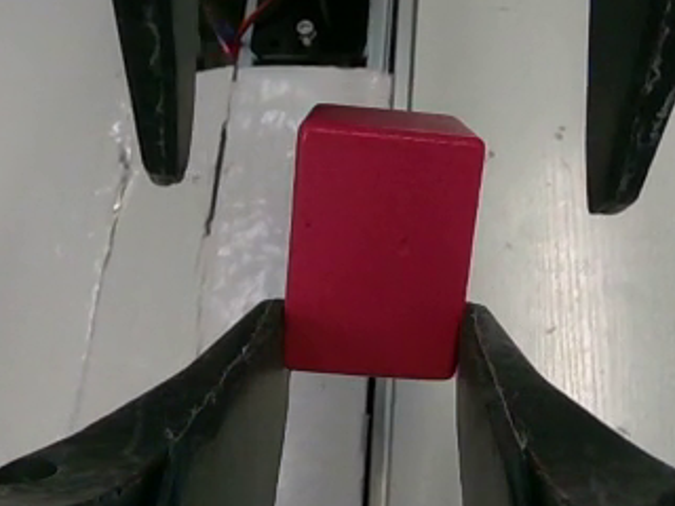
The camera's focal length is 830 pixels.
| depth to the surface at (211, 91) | 19 inches |
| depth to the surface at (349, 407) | 16 inches |
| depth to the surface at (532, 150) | 18 inches |
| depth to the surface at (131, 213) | 19 inches |
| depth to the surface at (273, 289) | 17 inches |
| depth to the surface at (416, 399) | 16 inches |
